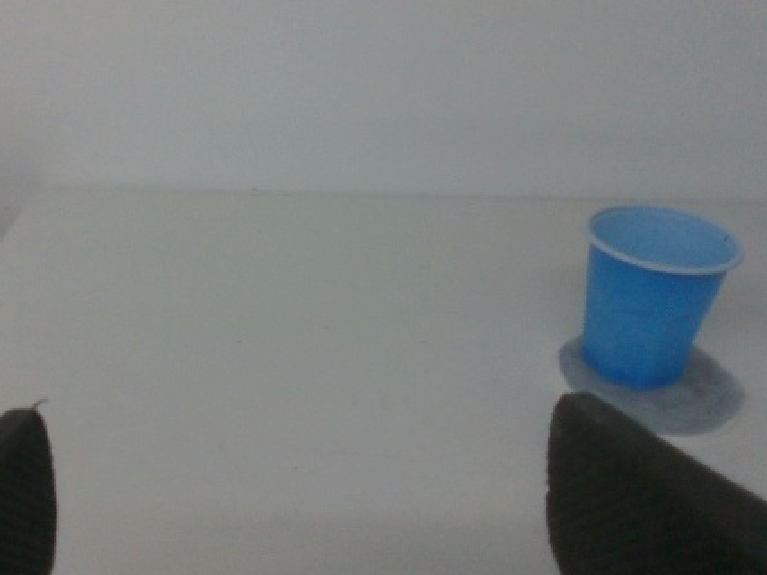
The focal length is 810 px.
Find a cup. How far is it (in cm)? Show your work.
Pixel: (663, 254)
Edges: (597, 372), (679, 212)
Apparent size = sqrt((679 - 597)^2 + (372 - 212)^2) = 180 px
Real size ≈ 9.2 cm
Distance = focal length * real size / apparent size = 810 * 9.2 / 180 = 41.4 cm
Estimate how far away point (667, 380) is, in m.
0.415
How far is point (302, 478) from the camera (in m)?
0.362
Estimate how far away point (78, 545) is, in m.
0.329
